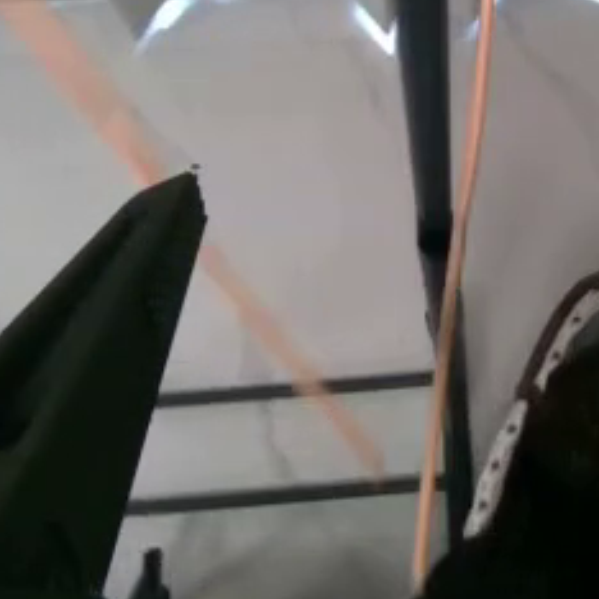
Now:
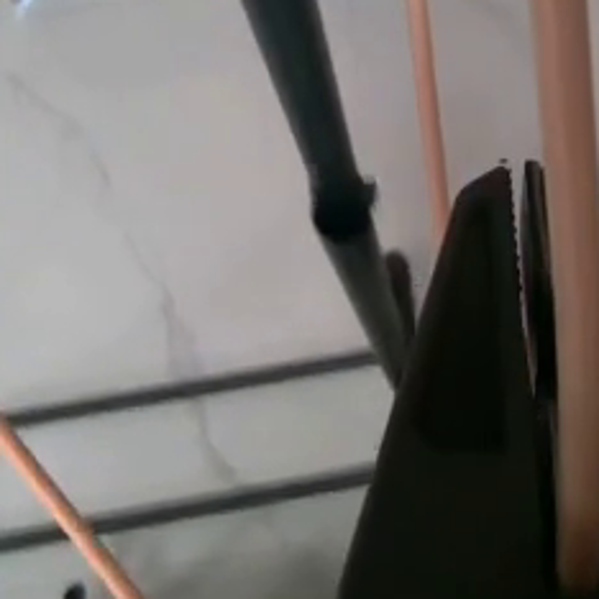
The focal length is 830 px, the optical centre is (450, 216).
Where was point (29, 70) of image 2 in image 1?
[144, 100]
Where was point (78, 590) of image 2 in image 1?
[157, 552]
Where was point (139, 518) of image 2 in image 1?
[207, 502]
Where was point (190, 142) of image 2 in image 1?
[278, 174]
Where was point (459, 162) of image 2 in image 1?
[514, 211]
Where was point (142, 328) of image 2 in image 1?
[222, 335]
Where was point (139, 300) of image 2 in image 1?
[222, 310]
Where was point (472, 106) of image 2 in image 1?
[530, 162]
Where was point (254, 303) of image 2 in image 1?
[322, 321]
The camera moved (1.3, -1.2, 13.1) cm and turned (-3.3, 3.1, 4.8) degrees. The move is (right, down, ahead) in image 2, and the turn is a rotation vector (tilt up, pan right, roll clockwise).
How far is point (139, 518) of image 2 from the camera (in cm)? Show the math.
In image 1: (207, 502)
Lens distortion: small
With the camera's turn undone = (207, 502) rotated by (3.3, -3.1, -4.8) degrees = (185, 475)
Parallax in x = 185 - 139 = 46 px
Pixels from centre = 185 - 450 = -265 px
Depth = (focal length · move right - pixels from centre · move ahead) / parallax = (830 · 1.3 - (-265) · 13.1) / 46 = (1079 - (-3471.5)) / 46 = 4550.5 / 46 = 98.9 cm
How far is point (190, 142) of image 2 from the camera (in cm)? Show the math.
In image 1: (278, 174)
Lens distortion: small
With the camera's turn undone = (278, 174) rotated by (3.3, -3.1, -4.8) degrees = (225, 142)
Parallax in x = 225 - 190 = 35 px
Pixels from centre = 225 - 450 = -225 px
Depth = (focal length · move right - pixels from centre · move ahead) / parallax = (830 · 1.3 - (-225) · 13.1) / 35 = (1079 - (-2947.5)) / 35 = 4026.5 / 35 = 115.0 cm
